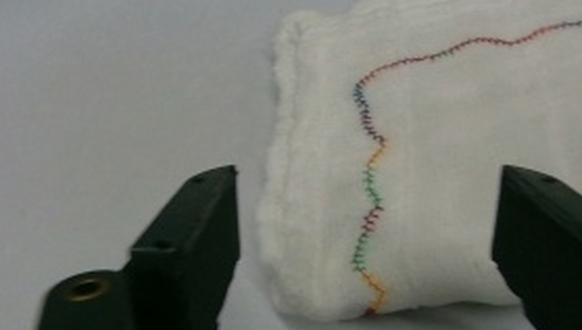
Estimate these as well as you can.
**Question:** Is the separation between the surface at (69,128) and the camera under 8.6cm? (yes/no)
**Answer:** No

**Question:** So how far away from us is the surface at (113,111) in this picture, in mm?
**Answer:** 210mm

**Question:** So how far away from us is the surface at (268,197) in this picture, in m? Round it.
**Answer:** 0.15m

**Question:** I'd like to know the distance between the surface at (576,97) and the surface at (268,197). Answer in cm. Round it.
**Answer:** 11cm

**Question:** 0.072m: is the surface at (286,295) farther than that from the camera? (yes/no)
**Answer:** Yes

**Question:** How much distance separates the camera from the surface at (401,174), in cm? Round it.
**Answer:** 14cm

